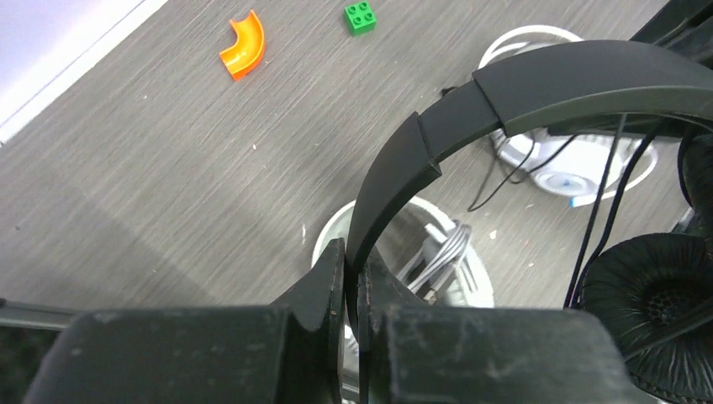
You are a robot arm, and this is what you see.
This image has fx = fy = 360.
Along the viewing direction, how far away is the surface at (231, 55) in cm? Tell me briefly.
The camera sees the surface at (231, 55) at a depth of 44.3 cm.
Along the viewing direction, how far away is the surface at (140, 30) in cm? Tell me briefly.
The camera sees the surface at (140, 30) at a depth of 45.1 cm.
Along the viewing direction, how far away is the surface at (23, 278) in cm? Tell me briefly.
The camera sees the surface at (23, 278) at a depth of 40.2 cm.
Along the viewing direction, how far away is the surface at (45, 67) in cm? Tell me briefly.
The camera sees the surface at (45, 67) at a depth of 42.3 cm.
